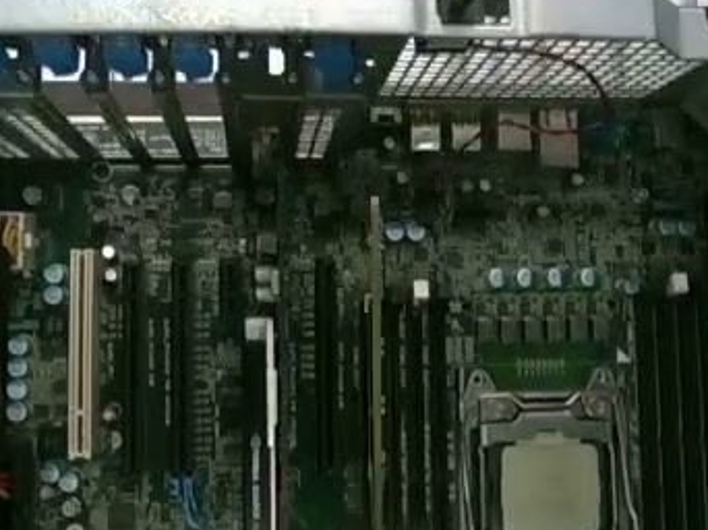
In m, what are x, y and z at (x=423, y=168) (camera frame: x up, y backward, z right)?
(0.043, -0.367, 0.031)

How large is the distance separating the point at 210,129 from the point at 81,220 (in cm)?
8.5

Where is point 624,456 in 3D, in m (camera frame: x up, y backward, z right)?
(-0.084, -0.365, 0.119)

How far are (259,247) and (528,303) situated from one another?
122mm

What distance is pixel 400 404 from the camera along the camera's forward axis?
356 millimetres

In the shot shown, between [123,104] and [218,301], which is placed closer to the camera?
[123,104]

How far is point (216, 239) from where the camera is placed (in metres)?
0.355

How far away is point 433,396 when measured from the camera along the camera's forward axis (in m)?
0.359

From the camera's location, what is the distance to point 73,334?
0.331 m

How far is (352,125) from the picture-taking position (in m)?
0.294

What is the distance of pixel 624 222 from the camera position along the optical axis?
1.234ft

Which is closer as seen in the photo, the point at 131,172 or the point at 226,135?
the point at 226,135

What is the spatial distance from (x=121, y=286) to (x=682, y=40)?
234 mm

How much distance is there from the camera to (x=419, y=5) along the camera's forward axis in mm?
216

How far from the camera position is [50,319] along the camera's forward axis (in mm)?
339

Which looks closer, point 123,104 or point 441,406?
point 123,104

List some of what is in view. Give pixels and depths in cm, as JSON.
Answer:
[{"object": "silver-topped processor", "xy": [549, 489], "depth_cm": 35.6}]

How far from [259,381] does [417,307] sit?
7.5 cm
